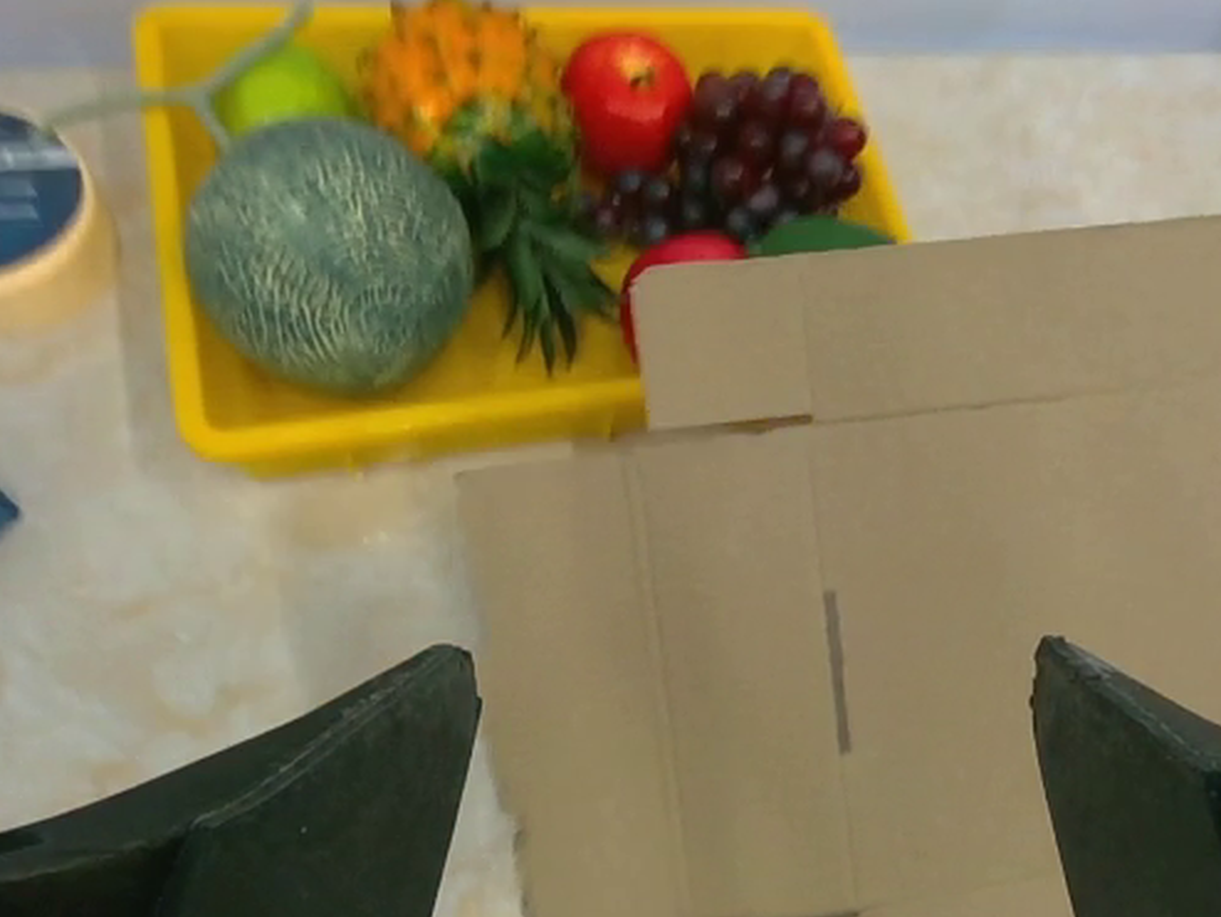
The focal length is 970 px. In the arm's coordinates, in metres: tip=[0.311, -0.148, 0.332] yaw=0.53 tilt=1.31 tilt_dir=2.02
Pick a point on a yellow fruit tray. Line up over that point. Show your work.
Yellow fruit tray: at (347, 436)
Going straight down, the gripper lands at: (596, 832)
Offset right in the picture ~ -0.111 m
Offset up in the picture ~ 0.167 m
Picture right, in the arm's axes = (cos(yaw), sin(yaw)) = (cos(0.53), sin(0.53)) = (0.863, 0.506)
Picture up, in the arm's axes = (-sin(yaw), cos(yaw)) = (-0.506, 0.863)
Move = offset right * picture right + offset up * picture up = -0.111 * (0.863, 0.506) + 0.167 * (-0.506, 0.863) = (-0.180, 0.088) m
New position = tip + move = (0.311, -0.148) + (-0.180, 0.088) = (0.131, -0.060) m
Distance to move = sqrt((-0.180)**2 + 0.088**2) = 0.200 m
Lined up before the move (within 0.02 m)? 0.200 >= 0.02, so no
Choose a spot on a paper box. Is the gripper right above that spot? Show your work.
Paper box: at (1209, 448)
Going straight down, the gripper lands at: (596, 832)
Offset right in the picture ~ 0.201 m
Offset up in the picture ~ 0.130 m
Picture right, in the arm's axes = (cos(yaw), sin(yaw)) = (cos(0.53), sin(0.53)) = (0.863, 0.506)
Picture up, in the arm's axes = (-sin(yaw), cos(yaw)) = (-0.506, 0.863)
Move = offset right * picture right + offset up * picture up = 0.201 * (0.863, 0.506) + 0.130 * (-0.506, 0.863) = (0.108, 0.214) m
New position = tip + move = (0.311, -0.148) + (0.108, 0.214) = (0.419, 0.066) m
Distance to move = sqrt(0.108**2 + 0.214**2) = 0.240 m
Lined up (within 0.02 m)? 0.240 >= 0.02, so no
